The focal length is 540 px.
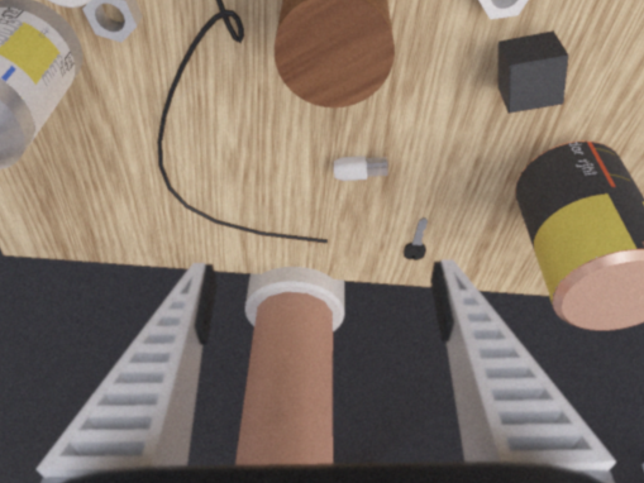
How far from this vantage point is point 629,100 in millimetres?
348

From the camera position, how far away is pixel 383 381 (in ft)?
5.935

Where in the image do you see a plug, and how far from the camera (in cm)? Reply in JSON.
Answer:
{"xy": [359, 167], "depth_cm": 37.6}

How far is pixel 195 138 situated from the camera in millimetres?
377

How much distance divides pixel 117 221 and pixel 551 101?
1.088ft

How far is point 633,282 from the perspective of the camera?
1.013 feet

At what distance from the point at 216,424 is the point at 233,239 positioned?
1.794 metres

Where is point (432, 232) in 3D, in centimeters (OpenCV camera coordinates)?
(8.9, -0.8, 43.8)

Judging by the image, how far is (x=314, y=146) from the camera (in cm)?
38.0

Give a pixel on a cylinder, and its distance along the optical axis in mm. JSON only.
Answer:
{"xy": [334, 28], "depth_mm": 252}

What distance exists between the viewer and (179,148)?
38.4 cm

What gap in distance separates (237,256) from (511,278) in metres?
0.242

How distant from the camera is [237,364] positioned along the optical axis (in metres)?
1.756

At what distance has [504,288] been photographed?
48.8cm

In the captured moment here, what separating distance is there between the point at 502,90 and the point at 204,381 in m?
1.691

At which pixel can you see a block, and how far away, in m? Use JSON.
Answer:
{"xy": [532, 71], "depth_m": 0.301}

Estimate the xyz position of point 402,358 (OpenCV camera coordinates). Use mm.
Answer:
(255, 369, 1705)

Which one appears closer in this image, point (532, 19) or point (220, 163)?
point (532, 19)
